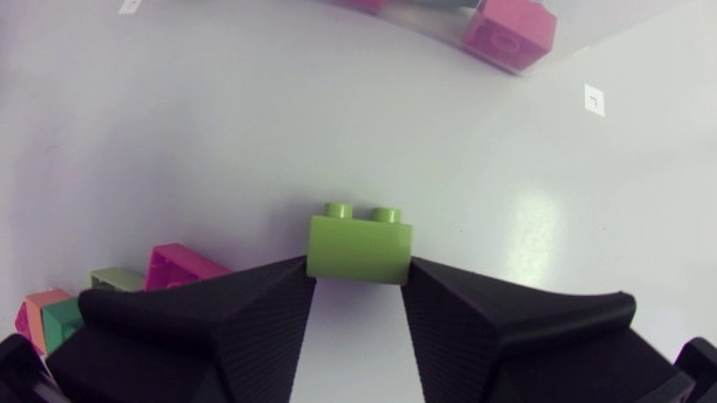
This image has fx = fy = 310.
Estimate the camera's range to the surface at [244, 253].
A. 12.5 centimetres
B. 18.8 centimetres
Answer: A
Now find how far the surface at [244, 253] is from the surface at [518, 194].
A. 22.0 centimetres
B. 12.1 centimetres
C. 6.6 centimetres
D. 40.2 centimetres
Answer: B
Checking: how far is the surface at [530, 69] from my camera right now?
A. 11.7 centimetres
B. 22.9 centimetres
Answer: A
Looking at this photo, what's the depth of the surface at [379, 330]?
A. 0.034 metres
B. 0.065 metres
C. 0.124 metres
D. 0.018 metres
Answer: C
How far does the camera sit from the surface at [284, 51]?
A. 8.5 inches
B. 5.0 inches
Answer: B
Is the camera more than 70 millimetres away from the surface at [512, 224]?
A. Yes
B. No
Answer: A
